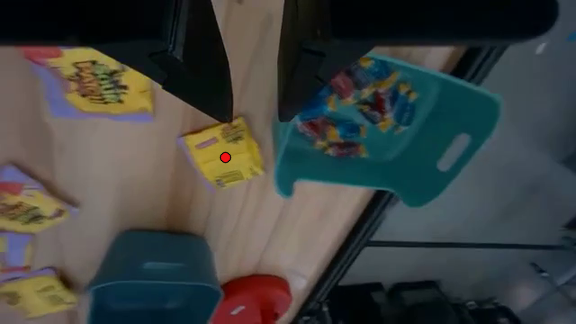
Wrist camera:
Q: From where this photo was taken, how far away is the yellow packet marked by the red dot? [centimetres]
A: 31.0 cm
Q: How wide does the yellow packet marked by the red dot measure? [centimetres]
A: 7.2 cm
